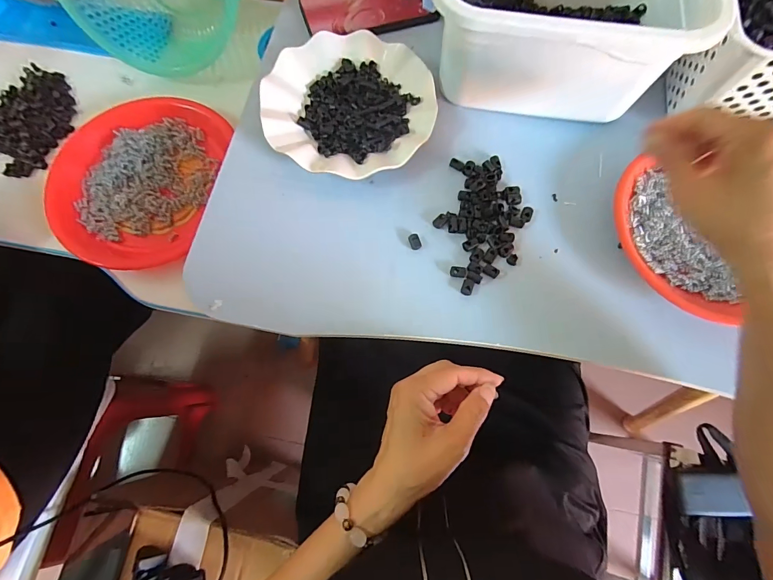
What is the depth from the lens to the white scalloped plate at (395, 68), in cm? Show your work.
Opposite edges: (259, 104), (437, 104)
Physical size parallel to the image plane ≈ 19.7 cm
Size in pixels = 437 - 259 = 178 px
Focal length ≈ 370 px
Depth = focal length * physical size / size in pixels = 370 * 19.7 / 178 = 40.9 cm
